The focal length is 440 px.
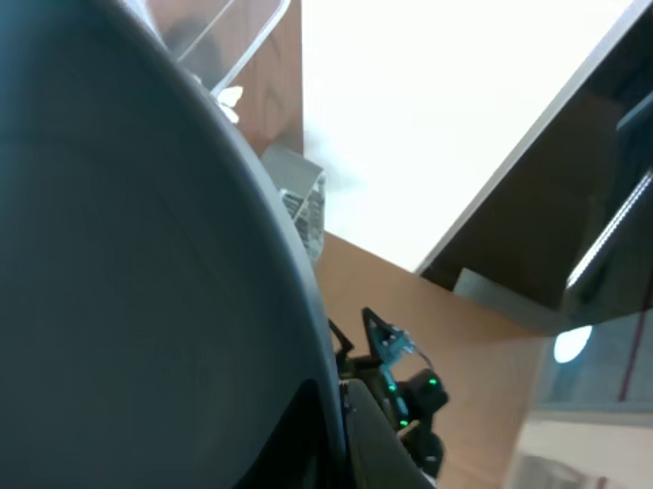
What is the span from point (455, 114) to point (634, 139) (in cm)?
213.4

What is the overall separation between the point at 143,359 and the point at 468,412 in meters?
1.146

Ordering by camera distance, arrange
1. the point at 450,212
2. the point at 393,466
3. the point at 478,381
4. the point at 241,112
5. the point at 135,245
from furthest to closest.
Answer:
the point at 478,381
the point at 450,212
the point at 241,112
the point at 135,245
the point at 393,466

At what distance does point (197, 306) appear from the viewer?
0.119 meters

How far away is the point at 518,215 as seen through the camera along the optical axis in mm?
2224

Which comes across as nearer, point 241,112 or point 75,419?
point 75,419

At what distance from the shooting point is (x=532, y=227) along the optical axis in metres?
2.223

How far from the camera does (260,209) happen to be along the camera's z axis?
3.07 inches

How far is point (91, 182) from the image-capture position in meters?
0.118

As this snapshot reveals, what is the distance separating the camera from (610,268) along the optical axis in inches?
88.23

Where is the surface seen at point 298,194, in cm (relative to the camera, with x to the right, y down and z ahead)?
(-4.5, -8.0, 71.1)

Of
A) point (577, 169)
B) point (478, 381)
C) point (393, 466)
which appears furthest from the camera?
point (577, 169)

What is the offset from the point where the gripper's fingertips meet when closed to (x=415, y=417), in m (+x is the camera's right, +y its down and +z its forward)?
(0.146, 0.249, 0.624)

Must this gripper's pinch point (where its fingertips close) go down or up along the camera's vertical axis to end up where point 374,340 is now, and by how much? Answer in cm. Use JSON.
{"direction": "down", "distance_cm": 11.5}

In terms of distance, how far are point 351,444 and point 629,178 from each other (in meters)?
2.720

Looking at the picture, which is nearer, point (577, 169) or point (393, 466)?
point (393, 466)

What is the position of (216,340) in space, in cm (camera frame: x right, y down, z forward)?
(-3.0, 2.6, 11.9)

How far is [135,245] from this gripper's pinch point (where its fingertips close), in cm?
6.7

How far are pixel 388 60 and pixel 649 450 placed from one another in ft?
6.264

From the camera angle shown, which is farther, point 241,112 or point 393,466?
point 241,112

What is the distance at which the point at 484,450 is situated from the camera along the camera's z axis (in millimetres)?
1092

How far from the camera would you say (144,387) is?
0.430 ft

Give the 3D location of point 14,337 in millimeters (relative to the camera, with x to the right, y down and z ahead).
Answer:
(-98, 29, 137)

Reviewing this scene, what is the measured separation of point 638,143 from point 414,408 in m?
2.240

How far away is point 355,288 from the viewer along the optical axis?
120.3 centimetres

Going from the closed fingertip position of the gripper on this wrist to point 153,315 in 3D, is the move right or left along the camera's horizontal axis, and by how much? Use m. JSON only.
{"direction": "left", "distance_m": 0.048}

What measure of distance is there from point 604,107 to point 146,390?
2.736 metres
